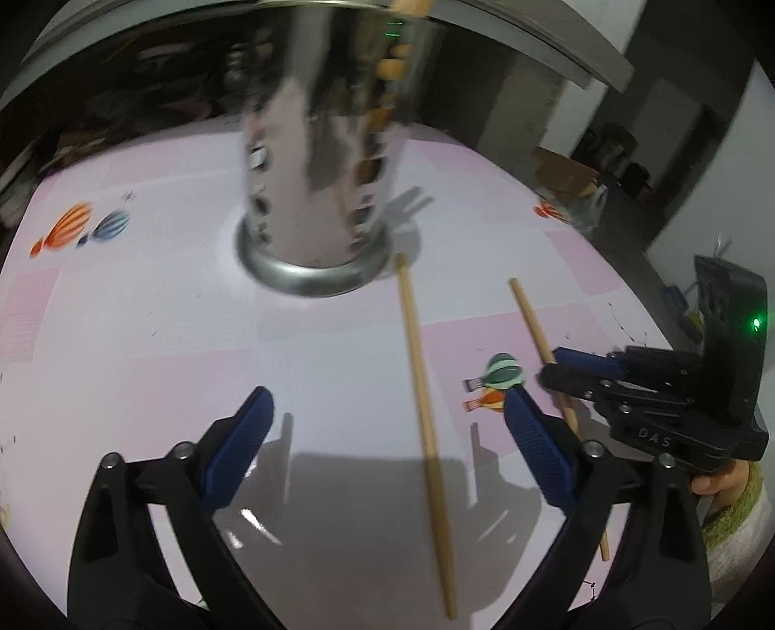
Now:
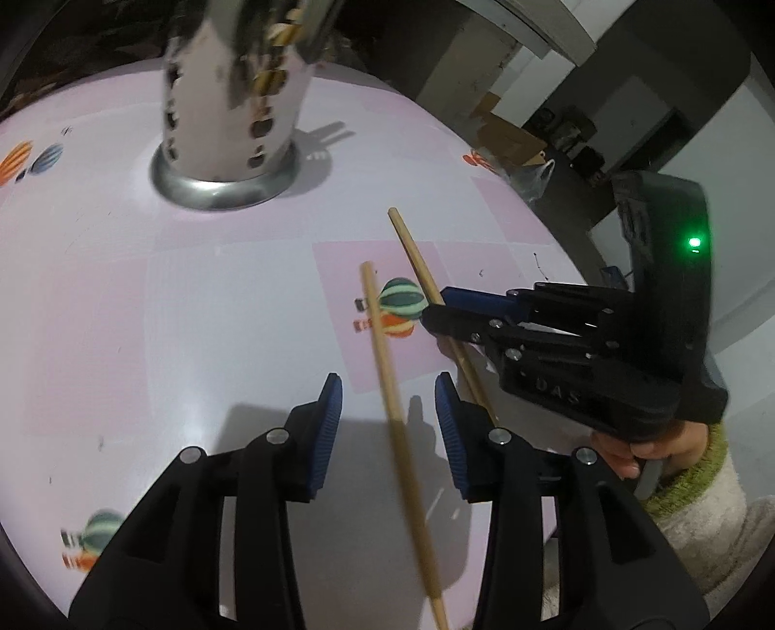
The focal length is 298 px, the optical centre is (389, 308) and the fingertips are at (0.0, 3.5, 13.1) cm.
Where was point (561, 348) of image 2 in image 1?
[654, 404]
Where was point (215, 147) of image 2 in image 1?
[312, 233]
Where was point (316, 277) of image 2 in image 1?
[427, 361]
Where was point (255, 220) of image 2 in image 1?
[360, 305]
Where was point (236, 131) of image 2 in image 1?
[333, 217]
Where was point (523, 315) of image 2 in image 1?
[620, 375]
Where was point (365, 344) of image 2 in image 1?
[476, 422]
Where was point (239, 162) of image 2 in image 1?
[338, 247]
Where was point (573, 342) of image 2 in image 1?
[663, 399]
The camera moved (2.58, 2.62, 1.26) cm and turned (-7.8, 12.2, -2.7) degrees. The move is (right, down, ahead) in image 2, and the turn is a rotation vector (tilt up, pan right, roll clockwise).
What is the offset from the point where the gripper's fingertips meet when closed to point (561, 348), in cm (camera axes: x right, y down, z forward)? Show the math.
Same point in image 1: (654, 404)
Lens distortion: too large to triangulate
Estimated depth ≈ 11.6 cm
Right of the camera ≈ 7.6 cm
Down from the camera ≈ 1.8 cm
From the fingertips = (right, down, depth) - fingertips = (7.6, 1.8, 11.6) - (0.0, 3.5, 13.1) = (7.6, -1.7, -1.5) cm
Between the fingers? no
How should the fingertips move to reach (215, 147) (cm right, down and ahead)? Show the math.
Same point in image 1: (312, 233)
Lens distortion: too large to triangulate
Estimated depth ≈ 12.8 cm
Right of the camera ≈ -9.8 cm
Down from the camera ≈ -9.0 cm
From the fingertips = (right, down, depth) - fingertips = (-9.8, -9.0, 12.8) - (0.0, 3.5, 13.1) = (-9.8, -12.5, -0.3) cm
Between the fingers? no
